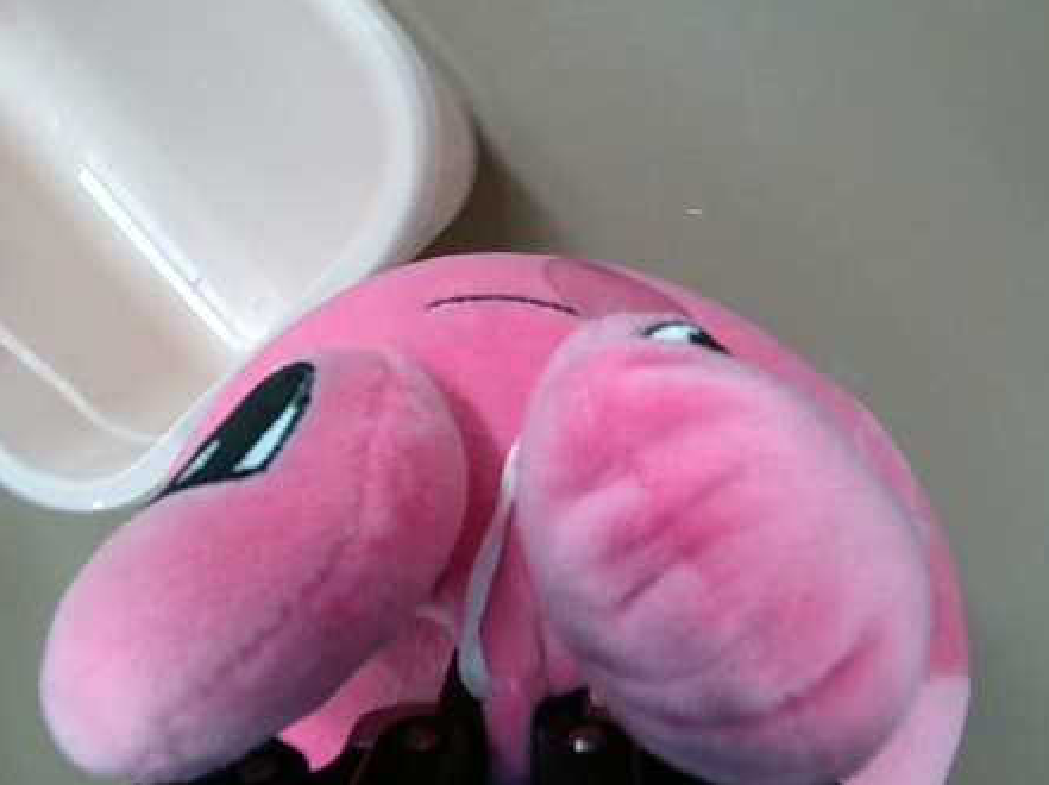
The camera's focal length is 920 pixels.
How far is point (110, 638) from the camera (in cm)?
9.3
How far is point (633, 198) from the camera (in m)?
0.436
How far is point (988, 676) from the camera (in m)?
0.441
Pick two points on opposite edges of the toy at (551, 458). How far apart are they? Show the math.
Actual size ≈ 8.0 cm
Endpoints: (491, 750), (592, 265)
Size in the image = sqrt((592 - 491)^2 + (750 - 265)^2) = 495 px
